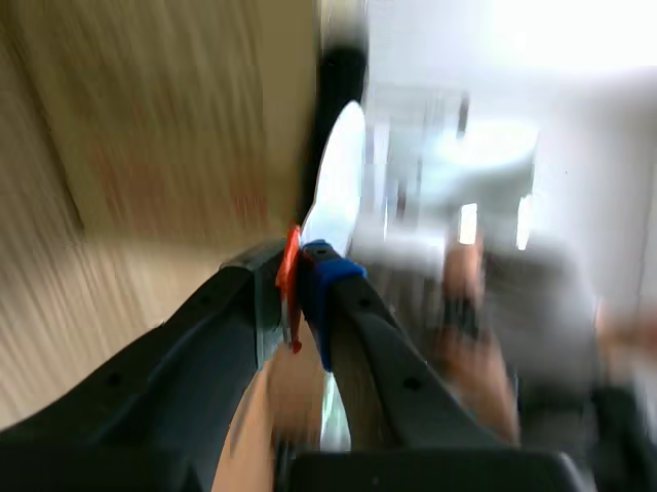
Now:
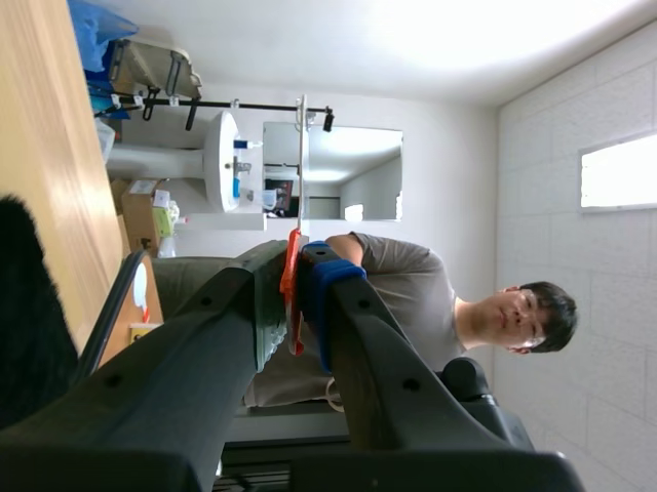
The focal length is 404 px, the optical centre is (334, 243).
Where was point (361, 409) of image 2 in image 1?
on the gripper
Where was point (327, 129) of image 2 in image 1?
[463, 128]
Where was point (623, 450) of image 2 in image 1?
out of view
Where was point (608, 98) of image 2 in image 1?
out of view
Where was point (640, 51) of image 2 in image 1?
out of view
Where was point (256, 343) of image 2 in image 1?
on the gripper
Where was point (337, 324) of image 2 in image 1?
on the gripper
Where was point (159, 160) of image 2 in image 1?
hidden
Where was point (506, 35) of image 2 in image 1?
out of view
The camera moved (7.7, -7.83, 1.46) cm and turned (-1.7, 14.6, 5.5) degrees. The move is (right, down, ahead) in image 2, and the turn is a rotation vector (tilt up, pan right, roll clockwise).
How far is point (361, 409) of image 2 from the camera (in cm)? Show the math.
Same point in image 1: it moves with the camera, so can't triangulate
Depth ≈ 7.1 cm
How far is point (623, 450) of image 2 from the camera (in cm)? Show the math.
Same point in image 1: out of view, so can't triangulate
Depth ≈ 171.6 cm
